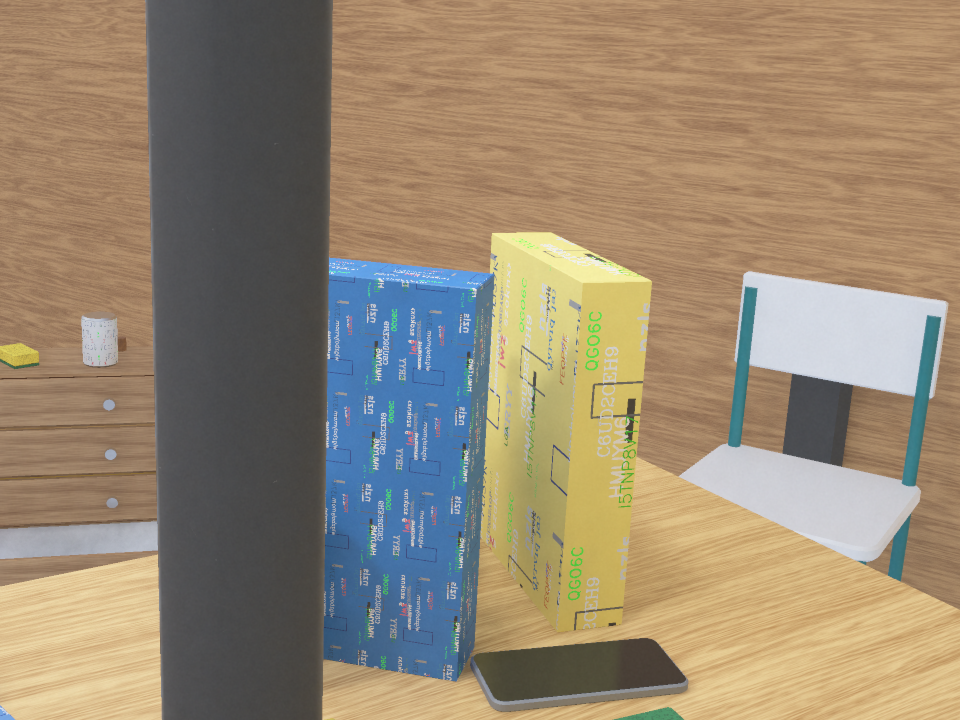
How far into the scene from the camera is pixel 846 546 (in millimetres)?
2276

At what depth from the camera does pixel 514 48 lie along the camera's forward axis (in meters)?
3.112

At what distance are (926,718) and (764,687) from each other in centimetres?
11.2

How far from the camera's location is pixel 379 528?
0.877m

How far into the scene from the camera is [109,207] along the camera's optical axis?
156.08 inches

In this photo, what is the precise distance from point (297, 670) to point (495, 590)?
57.2 cm

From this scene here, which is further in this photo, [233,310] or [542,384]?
[542,384]

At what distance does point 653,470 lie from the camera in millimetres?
1334

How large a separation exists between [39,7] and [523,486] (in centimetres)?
346.2

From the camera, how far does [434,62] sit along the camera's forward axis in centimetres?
323.9

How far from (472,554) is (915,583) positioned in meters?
2.242

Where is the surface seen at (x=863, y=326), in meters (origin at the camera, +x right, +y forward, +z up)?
(0.791, 2.575, 0.069)

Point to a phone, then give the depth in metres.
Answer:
(576, 674), 0.897 metres

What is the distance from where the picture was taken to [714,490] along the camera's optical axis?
8.217 ft

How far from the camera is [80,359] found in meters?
2.778

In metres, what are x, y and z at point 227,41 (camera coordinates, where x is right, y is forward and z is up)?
(-0.082, 0.406, 0.104)

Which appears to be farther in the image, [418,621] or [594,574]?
[594,574]

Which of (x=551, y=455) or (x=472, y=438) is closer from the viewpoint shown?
(x=472, y=438)
